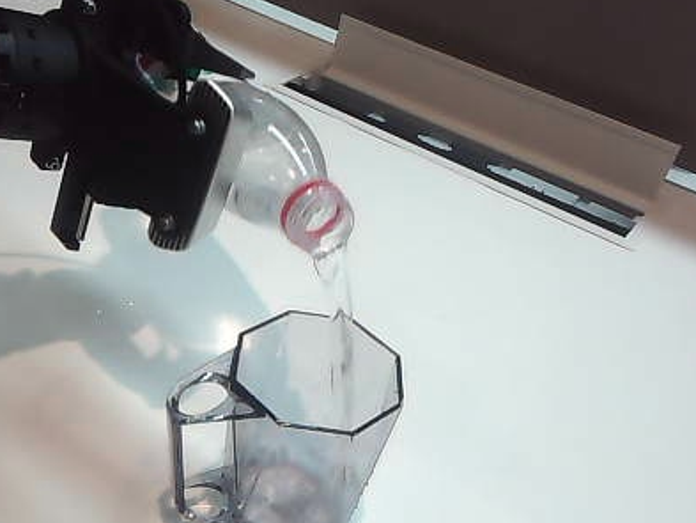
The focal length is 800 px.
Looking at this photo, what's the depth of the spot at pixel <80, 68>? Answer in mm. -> 368 mm
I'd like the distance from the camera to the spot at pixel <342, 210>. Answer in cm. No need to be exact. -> 37 cm
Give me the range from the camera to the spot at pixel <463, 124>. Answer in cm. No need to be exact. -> 86 cm
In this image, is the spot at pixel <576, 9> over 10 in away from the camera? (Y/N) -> Y
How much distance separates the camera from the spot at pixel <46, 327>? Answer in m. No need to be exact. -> 0.50 m
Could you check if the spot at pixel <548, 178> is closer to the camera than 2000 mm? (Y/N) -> Y
